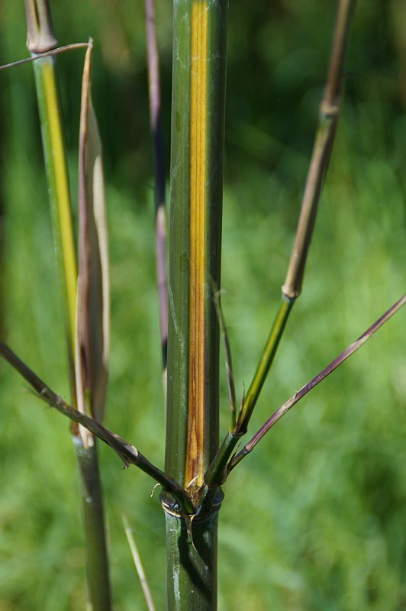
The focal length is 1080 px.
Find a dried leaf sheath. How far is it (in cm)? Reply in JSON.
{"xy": [91, 263], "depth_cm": 45.9}
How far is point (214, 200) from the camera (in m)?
0.402
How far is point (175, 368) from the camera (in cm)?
42.0
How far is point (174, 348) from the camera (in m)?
0.419
